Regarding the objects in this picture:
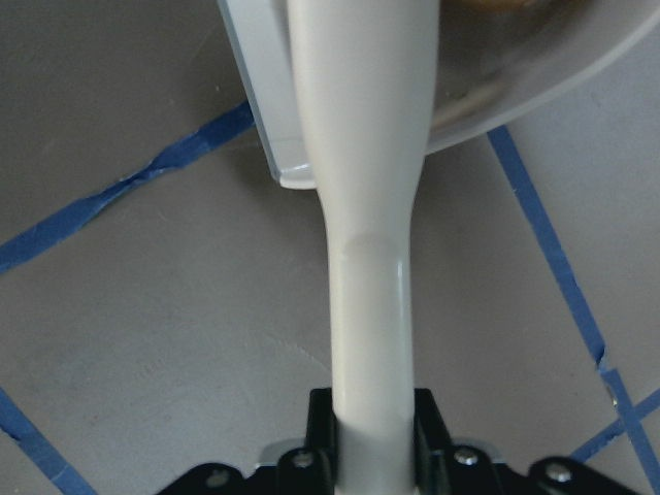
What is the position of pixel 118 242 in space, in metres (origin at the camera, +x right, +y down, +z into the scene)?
(-0.085, -0.003, 0.188)

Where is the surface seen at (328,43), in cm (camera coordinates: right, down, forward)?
(-0.1, -5.4, 12.5)

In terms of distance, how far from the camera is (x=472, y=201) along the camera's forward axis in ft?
0.714

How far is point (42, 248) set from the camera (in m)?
0.183

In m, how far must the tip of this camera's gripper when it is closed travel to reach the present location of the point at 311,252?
0.075

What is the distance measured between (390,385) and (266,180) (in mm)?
101

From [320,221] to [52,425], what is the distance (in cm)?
13.8

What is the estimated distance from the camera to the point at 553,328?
0.239 metres

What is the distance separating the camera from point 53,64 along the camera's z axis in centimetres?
17.3

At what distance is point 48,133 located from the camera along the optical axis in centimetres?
17.7

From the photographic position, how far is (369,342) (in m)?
0.133

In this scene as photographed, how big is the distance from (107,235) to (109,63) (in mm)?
65

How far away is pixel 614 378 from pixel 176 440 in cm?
22.2

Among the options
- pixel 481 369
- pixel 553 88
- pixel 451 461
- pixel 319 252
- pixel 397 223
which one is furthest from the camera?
pixel 481 369

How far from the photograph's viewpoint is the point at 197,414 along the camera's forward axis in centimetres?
20.7

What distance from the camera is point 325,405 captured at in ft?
0.471

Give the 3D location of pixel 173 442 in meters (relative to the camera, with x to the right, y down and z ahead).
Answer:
(-0.069, 0.084, 0.207)

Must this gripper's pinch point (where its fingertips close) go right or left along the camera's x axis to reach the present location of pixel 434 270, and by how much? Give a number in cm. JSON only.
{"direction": "right", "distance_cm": 3.4}

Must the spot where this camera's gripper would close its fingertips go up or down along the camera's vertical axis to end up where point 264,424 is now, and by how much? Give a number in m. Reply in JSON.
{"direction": "down", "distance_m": 0.021}

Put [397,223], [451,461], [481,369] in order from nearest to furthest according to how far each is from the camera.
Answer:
[451,461] < [397,223] < [481,369]

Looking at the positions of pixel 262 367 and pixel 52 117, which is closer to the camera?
pixel 52 117

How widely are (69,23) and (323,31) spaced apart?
0.107 meters

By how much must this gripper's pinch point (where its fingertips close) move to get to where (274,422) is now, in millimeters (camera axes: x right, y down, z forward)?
(-39, 20, 55)

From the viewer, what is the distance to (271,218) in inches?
7.85

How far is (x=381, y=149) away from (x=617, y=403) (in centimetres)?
22.0

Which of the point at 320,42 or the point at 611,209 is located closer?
the point at 320,42

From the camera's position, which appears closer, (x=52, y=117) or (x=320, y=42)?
(x=320, y=42)
